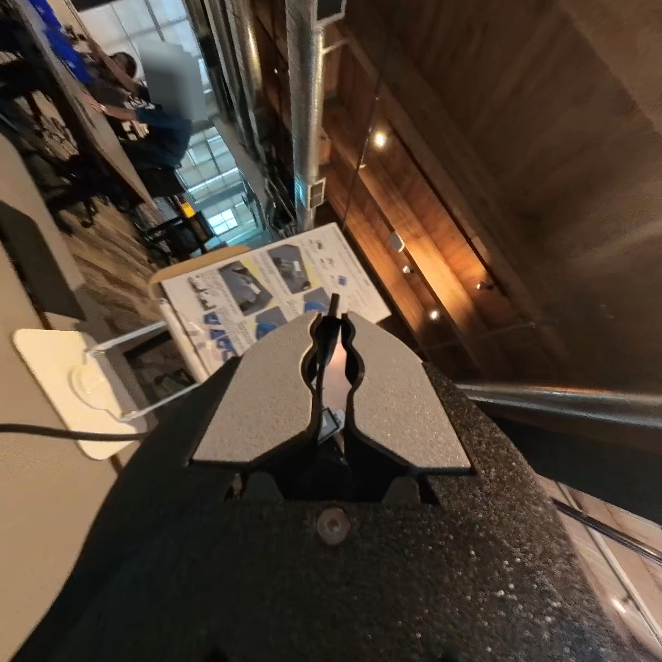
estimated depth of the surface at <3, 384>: 0.34m
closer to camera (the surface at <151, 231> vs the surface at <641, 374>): the surface at <641, 374>
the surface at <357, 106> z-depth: 3.65m
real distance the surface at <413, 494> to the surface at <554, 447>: 3.25m
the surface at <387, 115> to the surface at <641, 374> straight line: 3.57m
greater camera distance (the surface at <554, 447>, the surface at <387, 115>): the surface at <387, 115>
